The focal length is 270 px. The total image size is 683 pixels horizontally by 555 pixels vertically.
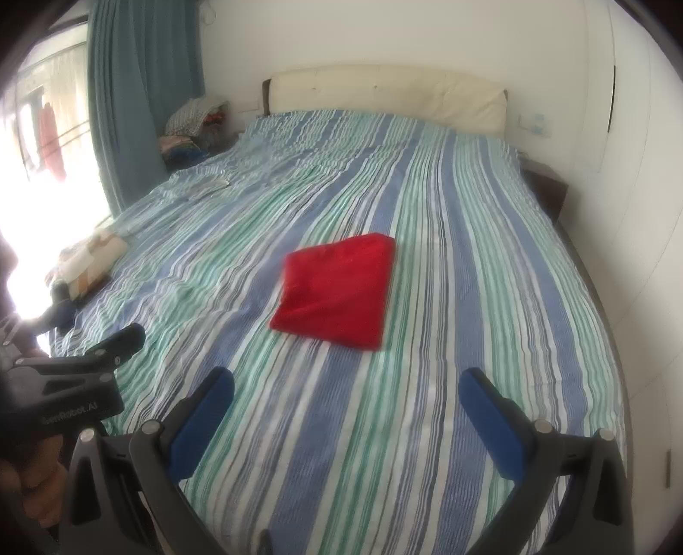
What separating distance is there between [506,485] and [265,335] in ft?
1.423

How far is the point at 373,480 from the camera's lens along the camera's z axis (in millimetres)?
246

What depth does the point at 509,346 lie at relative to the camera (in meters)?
0.370

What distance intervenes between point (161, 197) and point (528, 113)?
219.6 centimetres

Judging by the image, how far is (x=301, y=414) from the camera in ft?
1.029

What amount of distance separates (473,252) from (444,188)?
404 mm

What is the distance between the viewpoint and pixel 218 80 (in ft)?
5.530

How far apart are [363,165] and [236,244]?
2.243ft

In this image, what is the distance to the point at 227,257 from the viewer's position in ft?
1.907

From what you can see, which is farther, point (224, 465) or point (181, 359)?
point (181, 359)

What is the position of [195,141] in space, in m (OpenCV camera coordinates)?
(-1.211, -1.151, 1.762)

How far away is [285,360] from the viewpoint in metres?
0.379

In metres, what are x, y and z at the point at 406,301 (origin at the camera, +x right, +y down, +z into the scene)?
(0.114, 0.042, 0.452)

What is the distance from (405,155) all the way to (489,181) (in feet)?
1.406

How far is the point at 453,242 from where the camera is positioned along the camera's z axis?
576mm

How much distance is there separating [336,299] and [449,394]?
22.7 cm

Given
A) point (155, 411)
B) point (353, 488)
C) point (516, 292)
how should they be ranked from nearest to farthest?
point (353, 488)
point (155, 411)
point (516, 292)

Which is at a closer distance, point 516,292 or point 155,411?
point 155,411

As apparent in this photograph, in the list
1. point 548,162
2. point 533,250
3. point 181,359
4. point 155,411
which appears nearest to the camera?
point 155,411

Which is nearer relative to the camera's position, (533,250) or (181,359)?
(181,359)

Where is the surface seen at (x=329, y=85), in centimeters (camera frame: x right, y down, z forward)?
(-7.7, -124.6, 139.0)

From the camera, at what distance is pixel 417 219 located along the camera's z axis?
2.147ft

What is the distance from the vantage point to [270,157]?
1211mm
